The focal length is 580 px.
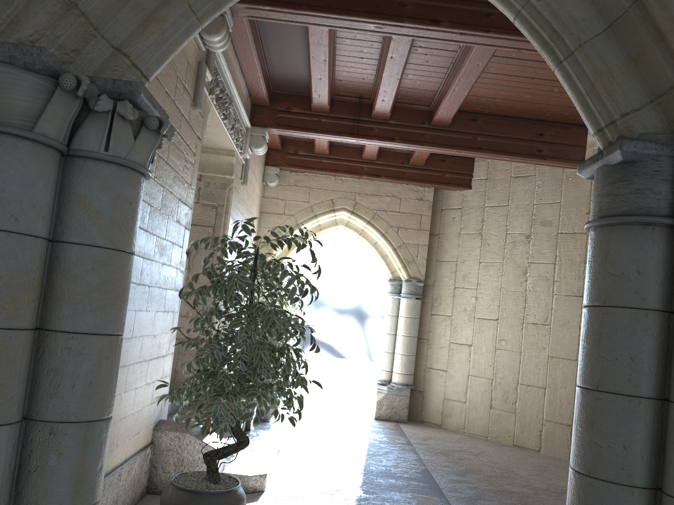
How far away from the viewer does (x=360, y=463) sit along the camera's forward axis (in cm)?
484

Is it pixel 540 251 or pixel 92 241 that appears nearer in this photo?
pixel 92 241

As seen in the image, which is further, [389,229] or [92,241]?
[389,229]

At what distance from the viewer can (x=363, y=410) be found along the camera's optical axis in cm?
772

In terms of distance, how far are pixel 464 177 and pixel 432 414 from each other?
295 centimetres

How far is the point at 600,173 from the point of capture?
5.52 feet

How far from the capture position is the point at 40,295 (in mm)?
1500

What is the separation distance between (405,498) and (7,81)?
3.49 m

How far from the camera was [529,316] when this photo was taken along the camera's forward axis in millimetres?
6464

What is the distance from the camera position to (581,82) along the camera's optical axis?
5.41ft

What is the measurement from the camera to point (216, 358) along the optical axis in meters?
2.65

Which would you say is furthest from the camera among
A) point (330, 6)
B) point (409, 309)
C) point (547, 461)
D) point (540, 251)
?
point (409, 309)

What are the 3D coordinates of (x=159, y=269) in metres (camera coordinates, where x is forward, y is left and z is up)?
(3.28, 1.00, 0.06)

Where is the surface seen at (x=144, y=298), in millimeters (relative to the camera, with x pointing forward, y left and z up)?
(3066, 1012, -101)

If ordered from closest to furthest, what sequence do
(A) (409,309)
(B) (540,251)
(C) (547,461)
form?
1. (C) (547,461)
2. (B) (540,251)
3. (A) (409,309)

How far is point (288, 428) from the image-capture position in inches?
235

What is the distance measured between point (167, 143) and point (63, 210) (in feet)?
5.66

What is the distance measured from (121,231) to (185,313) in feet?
11.9

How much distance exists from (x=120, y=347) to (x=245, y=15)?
2.62 metres

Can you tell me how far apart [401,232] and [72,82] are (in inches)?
236

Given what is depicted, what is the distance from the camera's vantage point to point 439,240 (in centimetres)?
742

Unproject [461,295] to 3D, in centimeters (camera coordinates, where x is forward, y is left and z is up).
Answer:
(709, -152, -19)
